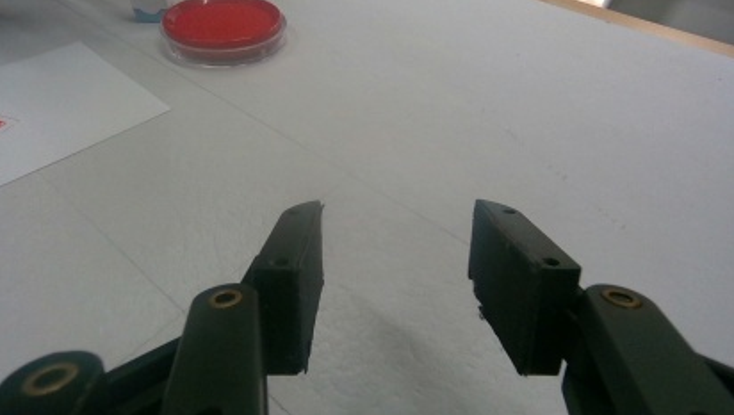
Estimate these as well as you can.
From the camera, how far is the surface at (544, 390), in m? 0.124 meters
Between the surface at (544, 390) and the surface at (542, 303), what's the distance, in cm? 7.3 centimeters
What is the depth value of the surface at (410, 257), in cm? 15.5 centimeters
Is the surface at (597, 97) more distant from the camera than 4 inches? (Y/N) Y
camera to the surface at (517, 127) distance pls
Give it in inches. 8.7 inches
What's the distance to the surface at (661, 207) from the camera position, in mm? 185 millimeters
